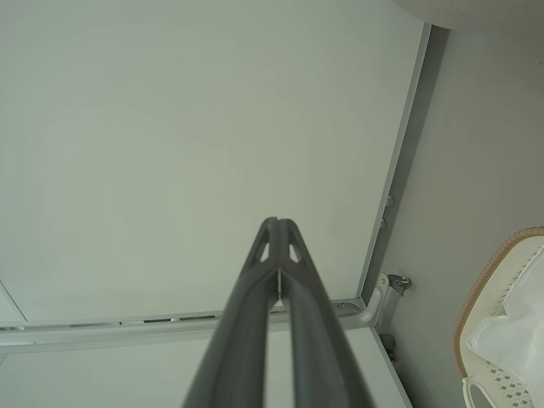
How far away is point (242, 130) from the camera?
669 mm

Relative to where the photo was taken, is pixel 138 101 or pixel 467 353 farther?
pixel 138 101

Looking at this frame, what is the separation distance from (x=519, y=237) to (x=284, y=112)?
0.496m

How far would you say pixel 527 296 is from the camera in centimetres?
38.9

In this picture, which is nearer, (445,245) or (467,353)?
(467,353)

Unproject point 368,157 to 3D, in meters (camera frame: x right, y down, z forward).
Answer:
(0.257, -0.124, 0.738)

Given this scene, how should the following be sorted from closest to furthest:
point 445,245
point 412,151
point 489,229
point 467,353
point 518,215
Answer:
point 467,353, point 518,215, point 489,229, point 445,245, point 412,151

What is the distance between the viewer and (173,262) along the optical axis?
83.0 cm

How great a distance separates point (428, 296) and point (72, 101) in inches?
38.44

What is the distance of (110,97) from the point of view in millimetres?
590

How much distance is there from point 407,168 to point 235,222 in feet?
1.720

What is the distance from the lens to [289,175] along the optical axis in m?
0.743

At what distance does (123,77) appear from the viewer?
1.897 ft

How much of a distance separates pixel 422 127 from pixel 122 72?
0.738 m

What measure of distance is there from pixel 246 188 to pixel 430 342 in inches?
25.11

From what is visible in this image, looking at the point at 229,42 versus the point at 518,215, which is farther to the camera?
the point at 229,42

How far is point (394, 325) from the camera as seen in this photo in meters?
0.908

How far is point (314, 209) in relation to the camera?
80.7 cm

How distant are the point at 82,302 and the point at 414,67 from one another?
1149mm

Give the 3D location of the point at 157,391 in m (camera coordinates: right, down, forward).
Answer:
(-0.298, 0.488, 0.707)

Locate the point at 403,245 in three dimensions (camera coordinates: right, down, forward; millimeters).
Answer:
(399, 125, 845)

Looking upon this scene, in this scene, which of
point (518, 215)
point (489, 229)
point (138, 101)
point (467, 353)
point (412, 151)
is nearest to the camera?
point (467, 353)

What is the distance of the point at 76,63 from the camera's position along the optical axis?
0.549 metres
